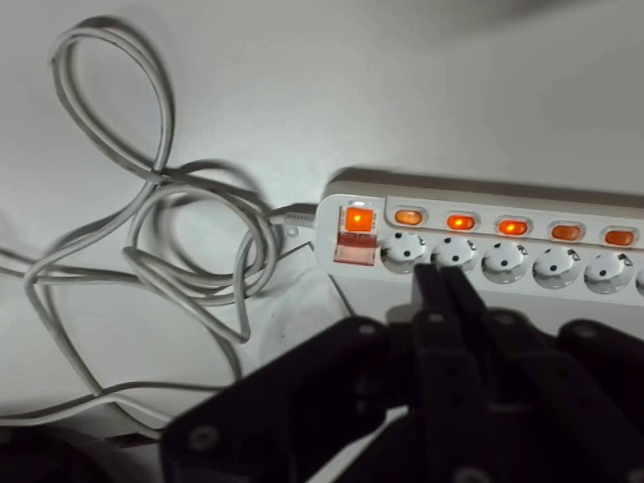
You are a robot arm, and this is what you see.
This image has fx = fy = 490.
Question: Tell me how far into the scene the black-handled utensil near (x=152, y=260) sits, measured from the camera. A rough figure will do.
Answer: Not in this picture

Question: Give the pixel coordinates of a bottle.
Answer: Not in this picture

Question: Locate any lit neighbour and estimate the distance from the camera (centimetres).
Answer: (x=513, y=227), 39 centimetres

